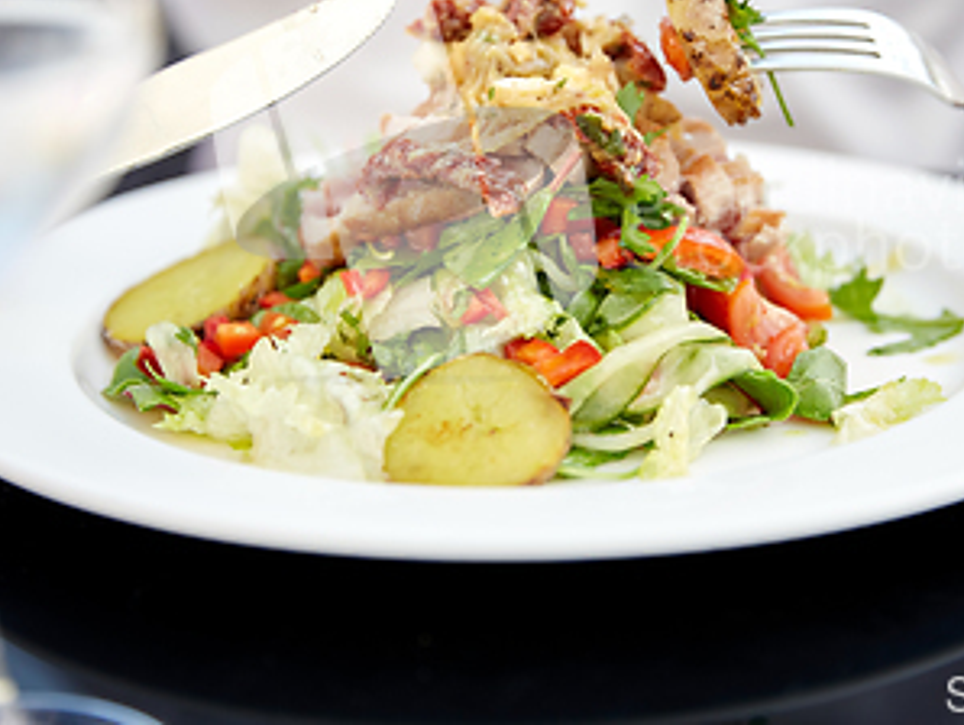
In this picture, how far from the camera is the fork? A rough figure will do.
About 0.47 meters.

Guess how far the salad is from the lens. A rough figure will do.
About 0.42 meters.

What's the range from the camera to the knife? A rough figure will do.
About 0.44 meters.

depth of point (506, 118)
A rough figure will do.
About 0.43 meters.

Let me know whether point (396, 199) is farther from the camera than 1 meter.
Nope.

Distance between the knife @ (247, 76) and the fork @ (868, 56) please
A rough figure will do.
About 0.16 meters.

